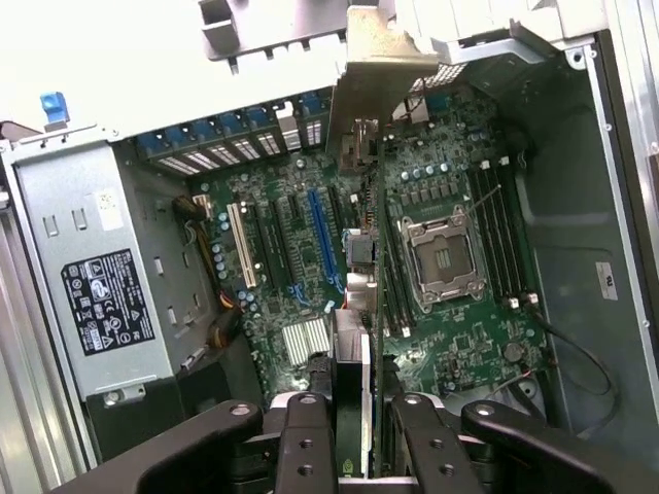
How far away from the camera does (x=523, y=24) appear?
268 mm

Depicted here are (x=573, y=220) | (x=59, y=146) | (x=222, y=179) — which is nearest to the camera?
(x=59, y=146)

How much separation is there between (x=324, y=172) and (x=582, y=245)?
241 mm

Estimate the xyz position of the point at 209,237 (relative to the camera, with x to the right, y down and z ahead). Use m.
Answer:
(-0.121, -0.015, 0.412)

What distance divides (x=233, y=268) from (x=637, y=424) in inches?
14.67

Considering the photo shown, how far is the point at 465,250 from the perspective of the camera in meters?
0.42

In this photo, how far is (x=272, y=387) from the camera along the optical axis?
16.58 inches

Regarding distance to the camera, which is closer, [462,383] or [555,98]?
[555,98]

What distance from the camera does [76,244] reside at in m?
0.27

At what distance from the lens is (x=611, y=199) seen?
0.28 metres

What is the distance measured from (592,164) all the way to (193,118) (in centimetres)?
28.1

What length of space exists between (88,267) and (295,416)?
0.23 metres

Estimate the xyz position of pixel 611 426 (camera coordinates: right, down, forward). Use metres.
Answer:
(0.250, 0.154, 0.354)

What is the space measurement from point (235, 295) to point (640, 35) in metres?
0.38

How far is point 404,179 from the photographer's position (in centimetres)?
41.3

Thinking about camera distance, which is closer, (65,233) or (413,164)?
(65,233)

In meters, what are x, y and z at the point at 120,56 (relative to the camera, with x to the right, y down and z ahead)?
(-0.219, -0.207, 0.423)

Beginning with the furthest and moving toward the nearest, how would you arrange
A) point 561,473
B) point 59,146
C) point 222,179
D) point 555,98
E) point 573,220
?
point 222,179 → point 573,220 → point 555,98 → point 59,146 → point 561,473

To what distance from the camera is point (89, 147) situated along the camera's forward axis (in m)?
0.27

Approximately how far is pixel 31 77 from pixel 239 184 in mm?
251

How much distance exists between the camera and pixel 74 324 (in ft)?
0.89

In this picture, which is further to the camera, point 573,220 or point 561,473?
point 573,220

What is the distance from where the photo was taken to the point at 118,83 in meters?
0.42
